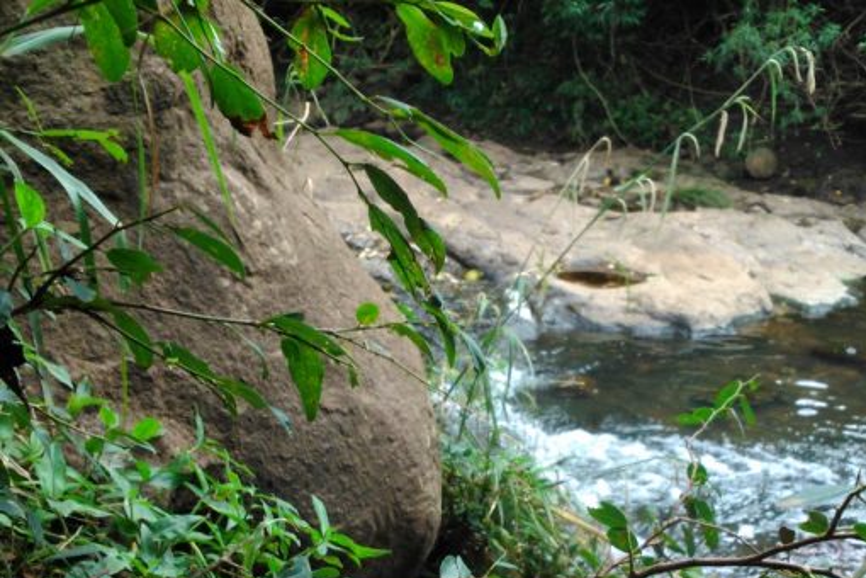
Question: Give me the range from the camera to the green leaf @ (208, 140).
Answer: approximately 2.04 m

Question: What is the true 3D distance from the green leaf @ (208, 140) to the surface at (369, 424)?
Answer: approximately 0.94 m

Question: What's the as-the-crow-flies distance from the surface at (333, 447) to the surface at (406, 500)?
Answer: approximately 0.19 m

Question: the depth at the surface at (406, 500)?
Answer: approximately 2.99 m

